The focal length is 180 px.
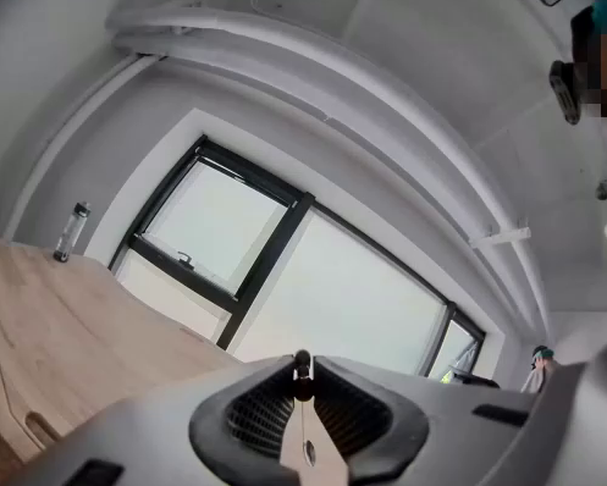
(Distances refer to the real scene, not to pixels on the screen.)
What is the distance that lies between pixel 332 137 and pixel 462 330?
2372 mm

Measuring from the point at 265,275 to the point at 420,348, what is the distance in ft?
5.06

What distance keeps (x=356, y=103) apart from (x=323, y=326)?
136.5 centimetres

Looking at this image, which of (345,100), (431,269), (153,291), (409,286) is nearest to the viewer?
(345,100)

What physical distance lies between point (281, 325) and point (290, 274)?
0.36 metres

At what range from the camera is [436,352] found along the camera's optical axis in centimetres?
130.1

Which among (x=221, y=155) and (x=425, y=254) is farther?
(x=221, y=155)

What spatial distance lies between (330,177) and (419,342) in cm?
159.4

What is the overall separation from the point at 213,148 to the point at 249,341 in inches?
56.28

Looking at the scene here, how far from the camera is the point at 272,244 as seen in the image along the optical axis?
116.8cm

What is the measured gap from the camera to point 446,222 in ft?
3.69

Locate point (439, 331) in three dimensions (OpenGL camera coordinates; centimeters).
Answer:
(129.5, -80.5, -139.5)

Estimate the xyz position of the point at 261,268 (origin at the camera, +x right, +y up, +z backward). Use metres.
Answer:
(-0.258, -0.153, -1.120)

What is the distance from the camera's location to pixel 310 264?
4.290ft

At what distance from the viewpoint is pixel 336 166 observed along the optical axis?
3.647 feet

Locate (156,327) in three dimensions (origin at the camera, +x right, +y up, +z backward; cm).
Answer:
(-56.9, -31.4, -55.1)

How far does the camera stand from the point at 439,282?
135.3 centimetres

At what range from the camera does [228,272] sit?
116.8 cm

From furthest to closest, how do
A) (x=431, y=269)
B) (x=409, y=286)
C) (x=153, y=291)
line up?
(x=409, y=286)
(x=431, y=269)
(x=153, y=291)

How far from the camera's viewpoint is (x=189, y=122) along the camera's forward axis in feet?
3.41

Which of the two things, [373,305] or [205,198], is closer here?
[205,198]

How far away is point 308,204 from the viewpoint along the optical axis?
1.29 m

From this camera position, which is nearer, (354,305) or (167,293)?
(167,293)
